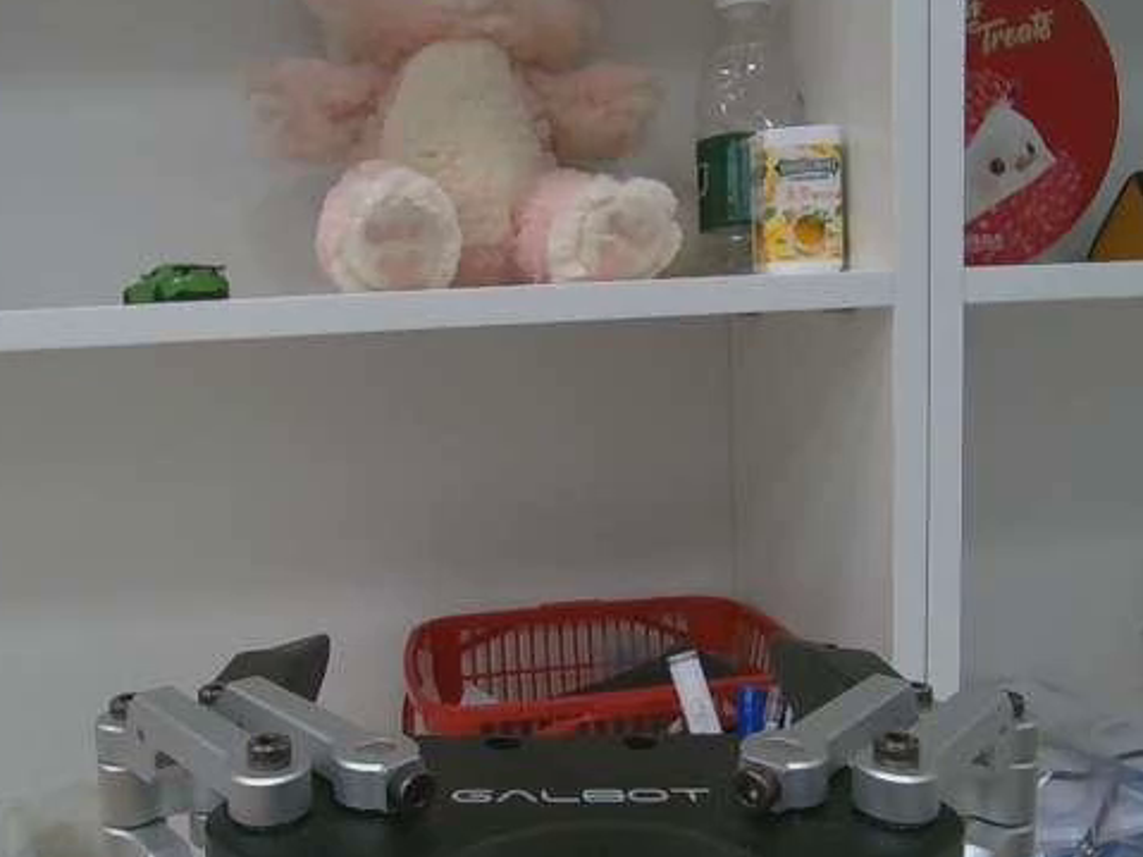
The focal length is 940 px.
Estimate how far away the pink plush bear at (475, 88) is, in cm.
58.1
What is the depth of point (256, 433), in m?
0.68
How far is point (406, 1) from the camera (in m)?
0.56
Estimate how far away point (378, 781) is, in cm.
12.7
